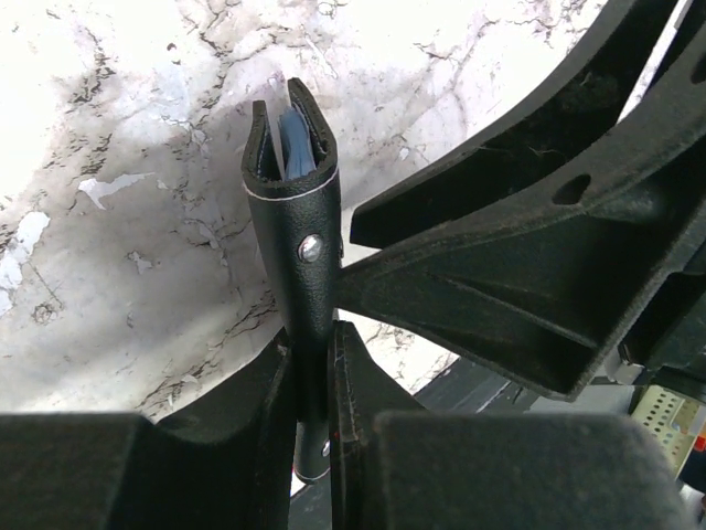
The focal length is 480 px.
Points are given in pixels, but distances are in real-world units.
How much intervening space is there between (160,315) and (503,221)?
0.369ft

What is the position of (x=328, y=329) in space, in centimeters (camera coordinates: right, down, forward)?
(-0.6, 1.6, 11.9)

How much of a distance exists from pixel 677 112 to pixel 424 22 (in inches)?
5.41

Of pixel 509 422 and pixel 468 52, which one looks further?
pixel 468 52

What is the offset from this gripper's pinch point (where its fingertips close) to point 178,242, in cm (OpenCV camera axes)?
(-4.6, -2.8, 0.6)

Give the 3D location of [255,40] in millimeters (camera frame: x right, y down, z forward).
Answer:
(-32, -72, 153)

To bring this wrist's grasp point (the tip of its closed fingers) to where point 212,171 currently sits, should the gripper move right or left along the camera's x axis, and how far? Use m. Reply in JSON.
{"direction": "left", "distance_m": 0.035}

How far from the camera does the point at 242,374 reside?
0.097 meters

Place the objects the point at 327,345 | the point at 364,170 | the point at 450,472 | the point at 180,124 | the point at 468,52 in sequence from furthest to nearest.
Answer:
the point at 468,52
the point at 364,170
the point at 180,124
the point at 327,345
the point at 450,472

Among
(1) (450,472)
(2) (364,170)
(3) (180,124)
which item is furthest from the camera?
(2) (364,170)

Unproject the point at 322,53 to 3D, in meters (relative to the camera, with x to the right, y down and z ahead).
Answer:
(-0.011, -0.076, 0.173)

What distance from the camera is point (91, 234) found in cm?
13.6

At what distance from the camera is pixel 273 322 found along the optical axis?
19.5 centimetres

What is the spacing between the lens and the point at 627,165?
9.9cm

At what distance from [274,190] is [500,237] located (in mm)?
62

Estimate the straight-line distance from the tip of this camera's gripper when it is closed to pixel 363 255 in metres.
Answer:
0.078

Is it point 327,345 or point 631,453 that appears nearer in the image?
point 631,453

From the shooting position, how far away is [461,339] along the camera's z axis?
15.0 centimetres

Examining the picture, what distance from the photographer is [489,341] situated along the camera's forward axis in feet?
0.490

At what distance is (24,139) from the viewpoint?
0.118 m

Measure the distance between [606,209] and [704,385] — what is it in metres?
0.325

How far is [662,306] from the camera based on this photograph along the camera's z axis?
12.8 cm

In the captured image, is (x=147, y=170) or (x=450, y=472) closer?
(x=450, y=472)

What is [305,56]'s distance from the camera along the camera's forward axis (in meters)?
0.168

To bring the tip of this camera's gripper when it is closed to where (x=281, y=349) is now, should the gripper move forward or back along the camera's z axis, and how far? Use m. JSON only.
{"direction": "back", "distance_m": 0.034}

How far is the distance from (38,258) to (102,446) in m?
0.119

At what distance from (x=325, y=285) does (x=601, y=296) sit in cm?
7.5
